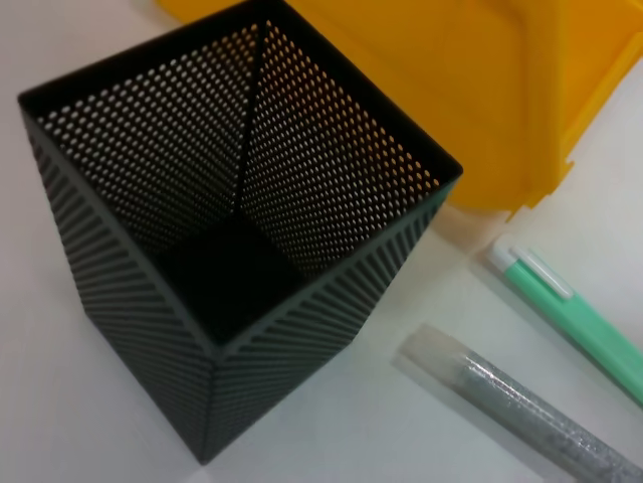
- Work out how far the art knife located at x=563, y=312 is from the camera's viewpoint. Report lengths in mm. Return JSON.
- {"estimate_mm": 244}
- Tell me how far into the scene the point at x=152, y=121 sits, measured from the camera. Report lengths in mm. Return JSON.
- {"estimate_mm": 163}
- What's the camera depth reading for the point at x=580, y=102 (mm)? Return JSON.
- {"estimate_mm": 238}
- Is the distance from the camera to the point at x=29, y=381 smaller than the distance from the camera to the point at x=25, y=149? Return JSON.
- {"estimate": true}
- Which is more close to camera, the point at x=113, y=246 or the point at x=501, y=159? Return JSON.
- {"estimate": "point at x=113, y=246"}
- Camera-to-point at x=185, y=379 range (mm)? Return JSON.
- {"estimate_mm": 145}
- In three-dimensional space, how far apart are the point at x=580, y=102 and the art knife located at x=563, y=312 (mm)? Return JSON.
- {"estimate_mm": 82}
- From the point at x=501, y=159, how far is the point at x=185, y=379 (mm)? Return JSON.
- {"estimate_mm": 140}
